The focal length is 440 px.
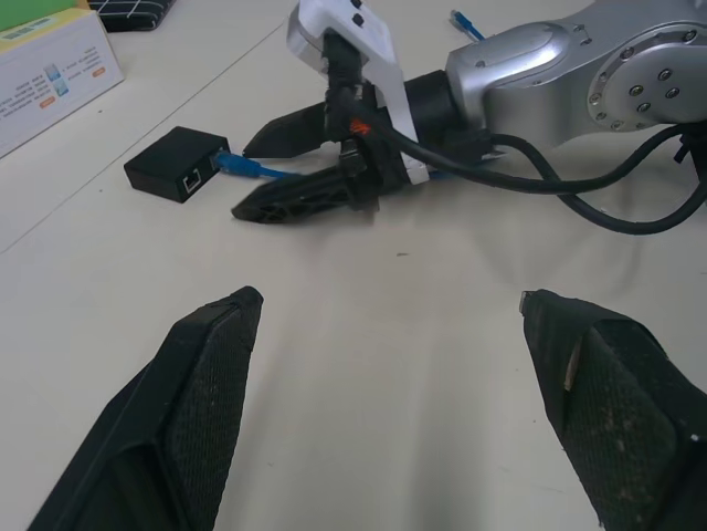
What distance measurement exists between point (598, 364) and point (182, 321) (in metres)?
0.072

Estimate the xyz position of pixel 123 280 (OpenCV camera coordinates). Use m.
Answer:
(-0.124, 0.007, 0.234)

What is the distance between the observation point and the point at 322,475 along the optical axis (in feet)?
0.535

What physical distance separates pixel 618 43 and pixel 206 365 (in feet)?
0.708

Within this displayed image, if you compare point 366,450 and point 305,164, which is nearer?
point 366,450

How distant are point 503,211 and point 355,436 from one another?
153mm

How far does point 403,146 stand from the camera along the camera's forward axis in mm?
183

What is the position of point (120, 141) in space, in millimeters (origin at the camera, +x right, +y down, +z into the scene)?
(-177, -96, 329)

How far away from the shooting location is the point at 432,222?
0.814 feet

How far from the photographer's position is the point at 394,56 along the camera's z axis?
0.207 meters

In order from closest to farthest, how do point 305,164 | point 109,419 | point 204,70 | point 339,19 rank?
point 109,419, point 339,19, point 305,164, point 204,70

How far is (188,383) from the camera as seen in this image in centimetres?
6.5

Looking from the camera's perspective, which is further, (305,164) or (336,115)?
(305,164)

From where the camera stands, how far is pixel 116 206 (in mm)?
278

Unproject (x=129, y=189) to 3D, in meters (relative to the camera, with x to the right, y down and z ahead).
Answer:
(-0.149, -0.052, 0.289)

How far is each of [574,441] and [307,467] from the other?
4.43 inches

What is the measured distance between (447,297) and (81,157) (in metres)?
0.284

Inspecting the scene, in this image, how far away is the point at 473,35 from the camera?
0.403 meters

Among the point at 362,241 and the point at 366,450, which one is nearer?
the point at 366,450

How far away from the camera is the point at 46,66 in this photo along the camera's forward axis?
324 millimetres

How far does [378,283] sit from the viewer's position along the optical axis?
0.729 ft

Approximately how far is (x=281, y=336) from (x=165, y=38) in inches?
15.84

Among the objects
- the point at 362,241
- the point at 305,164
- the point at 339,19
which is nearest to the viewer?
the point at 339,19
